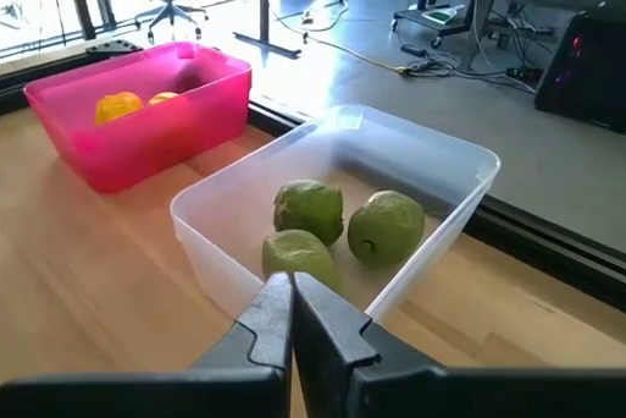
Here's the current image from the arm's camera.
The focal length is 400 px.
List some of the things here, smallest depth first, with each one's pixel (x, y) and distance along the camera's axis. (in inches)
- green lime: [288, 251]; 9.0 in
- green lime: [389, 226]; 9.7 in
- green lime: [314, 207]; 10.4 in
- clear plastic bin: [222, 220]; 10.4 in
- pink plastic bin: [210, 109]; 14.2 in
- yellow fruit: [110, 108]; 14.4 in

